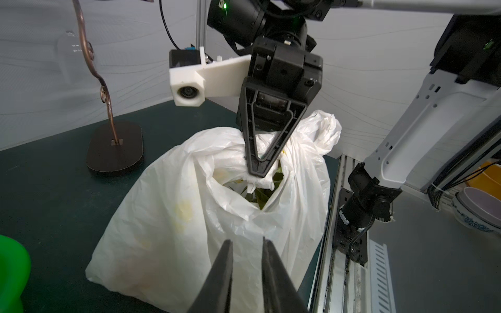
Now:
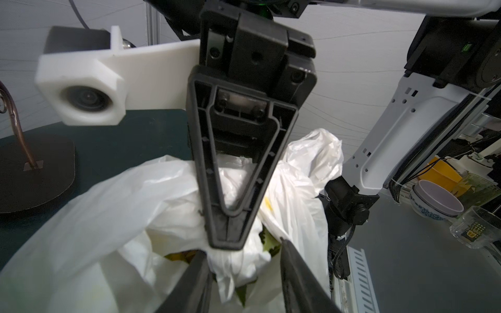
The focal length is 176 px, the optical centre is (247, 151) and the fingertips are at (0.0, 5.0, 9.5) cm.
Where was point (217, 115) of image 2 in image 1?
[257, 107]
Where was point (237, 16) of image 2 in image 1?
[274, 48]
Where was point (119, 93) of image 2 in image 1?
[203, 89]
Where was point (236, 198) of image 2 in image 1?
[264, 153]
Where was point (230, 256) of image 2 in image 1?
[258, 179]
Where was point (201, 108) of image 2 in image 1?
[248, 103]
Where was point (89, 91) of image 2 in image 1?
[189, 88]
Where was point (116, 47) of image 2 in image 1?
[204, 62]
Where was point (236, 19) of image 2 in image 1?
[273, 51]
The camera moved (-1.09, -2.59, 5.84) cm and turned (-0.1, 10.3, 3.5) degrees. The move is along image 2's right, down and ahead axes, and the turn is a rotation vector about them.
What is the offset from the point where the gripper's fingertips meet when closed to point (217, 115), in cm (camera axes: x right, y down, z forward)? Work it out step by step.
Same point in image 1: (257, 107)
Lens distortion: small, but non-square pixels can throw off triangulation
Depth by eye ≈ 10.9 cm
Right of the camera = (x − centre x) × depth / focal length = (217 − 247) × 10.9 / 176 = -1.9 cm
Down from the camera = (y − centre y) × depth / focal length = (115 − 151) × 10.9 / 176 = -2.2 cm
Offset = (right, down, depth) − fingertips = (-1.9, -2.2, 10.9) − (0.0, 5.0, 9.5) = (-1.9, -7.2, 1.4) cm
Would the fingertips close on that exact spot? no
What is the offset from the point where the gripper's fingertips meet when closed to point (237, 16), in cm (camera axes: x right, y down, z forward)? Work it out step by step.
Same point in image 1: (274, 48)
Lens distortion: small, but non-square pixels can throw off triangulation
Depth by eye ≈ 9.7 cm
Right of the camera ≈ -0.6 cm
Down from the camera ≈ -6.9 cm
Offset = (right, down, depth) − fingertips = (-0.6, -6.9, 9.7) − (0.0, 5.0, 9.5) = (-0.6, -11.9, 0.2) cm
Would the fingertips close on that exact spot? no
